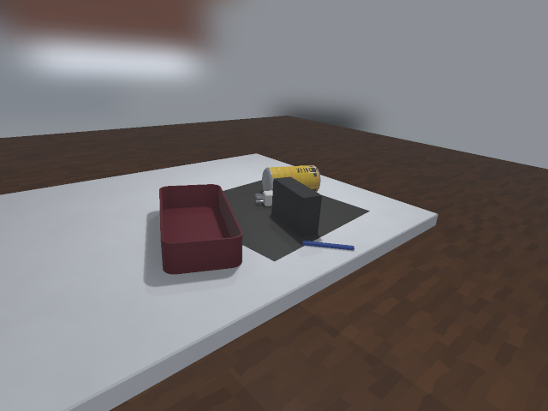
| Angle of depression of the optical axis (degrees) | 22 |
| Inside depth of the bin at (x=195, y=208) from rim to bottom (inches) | 1.8 |
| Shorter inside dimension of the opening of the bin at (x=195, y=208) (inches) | 4.3 |
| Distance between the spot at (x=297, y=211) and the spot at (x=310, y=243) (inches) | 2.5 |
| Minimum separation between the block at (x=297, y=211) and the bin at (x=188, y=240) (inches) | 3.8 |
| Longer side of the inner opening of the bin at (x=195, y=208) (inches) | 9.2 |
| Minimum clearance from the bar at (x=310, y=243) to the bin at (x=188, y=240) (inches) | 4.4 |
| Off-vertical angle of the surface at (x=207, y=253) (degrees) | 0 |
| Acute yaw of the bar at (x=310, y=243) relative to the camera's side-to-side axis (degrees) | 7 |
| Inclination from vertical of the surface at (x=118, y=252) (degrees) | 90 |
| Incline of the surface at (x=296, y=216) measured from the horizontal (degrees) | 90 |
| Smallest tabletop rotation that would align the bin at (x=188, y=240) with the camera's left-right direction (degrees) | 73 |
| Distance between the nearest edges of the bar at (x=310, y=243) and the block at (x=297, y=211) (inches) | 0.8 |
